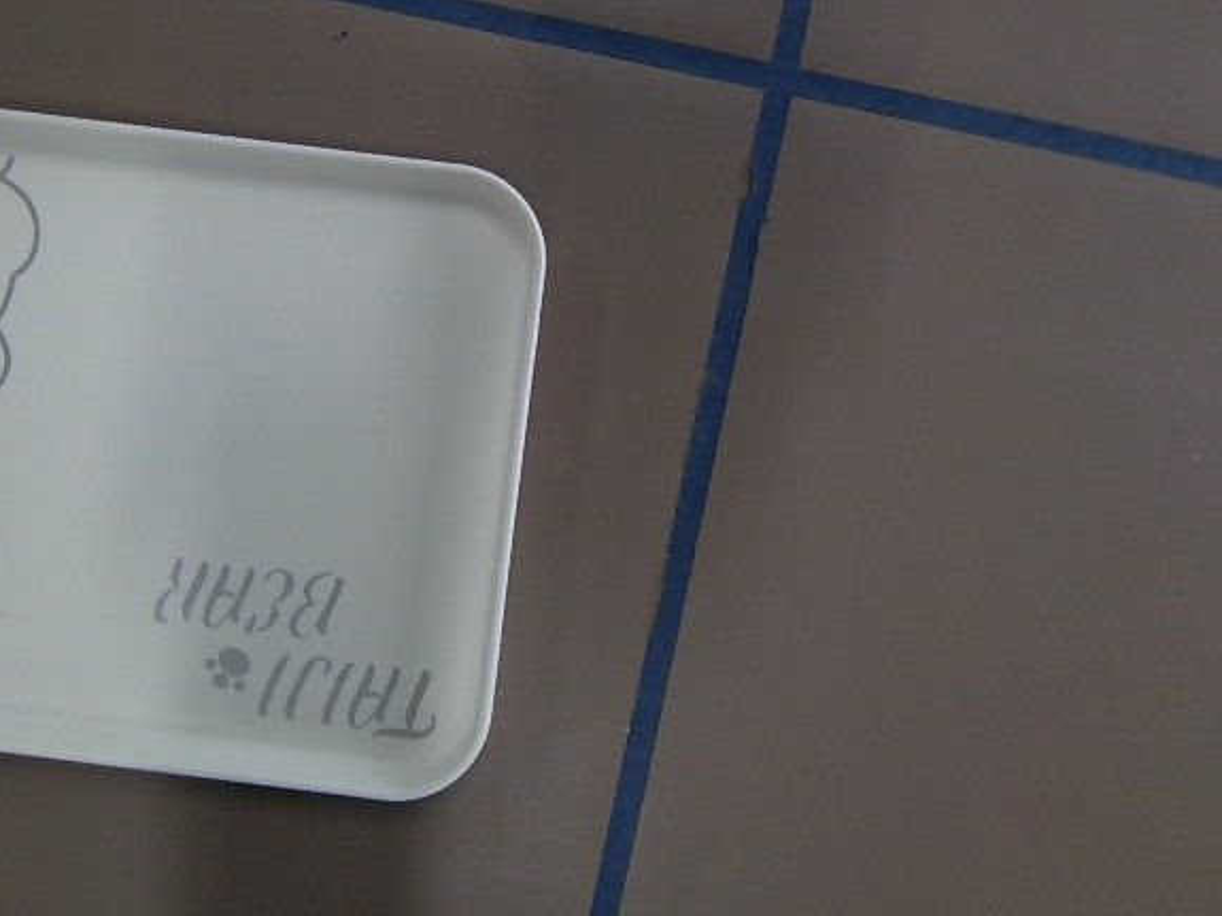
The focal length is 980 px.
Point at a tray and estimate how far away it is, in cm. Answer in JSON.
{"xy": [194, 383], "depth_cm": 35.4}
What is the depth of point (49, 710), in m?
0.352
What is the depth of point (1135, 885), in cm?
35.6
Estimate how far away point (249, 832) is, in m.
0.353
